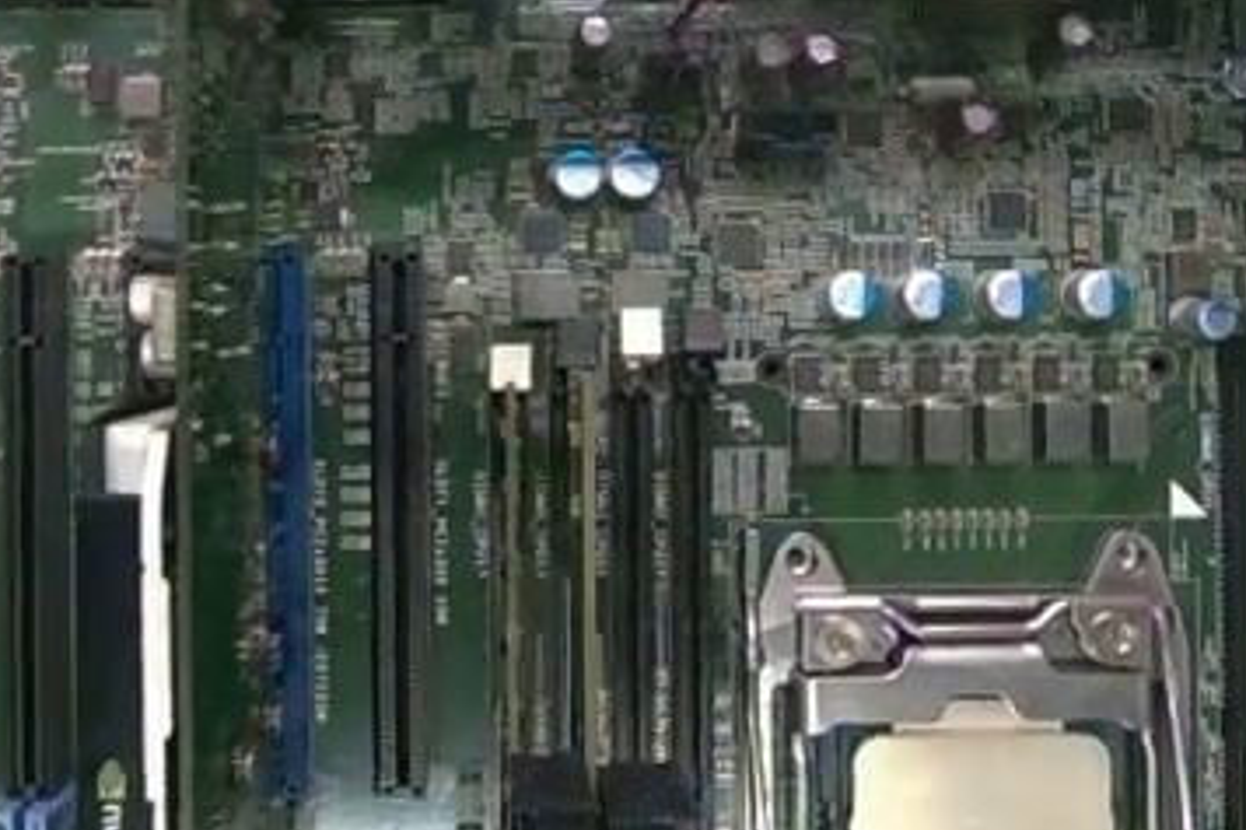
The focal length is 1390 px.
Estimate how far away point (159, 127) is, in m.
0.238
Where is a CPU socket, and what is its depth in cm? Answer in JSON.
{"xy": [985, 796], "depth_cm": 22.8}
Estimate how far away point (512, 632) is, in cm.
23.5
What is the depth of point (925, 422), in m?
0.231
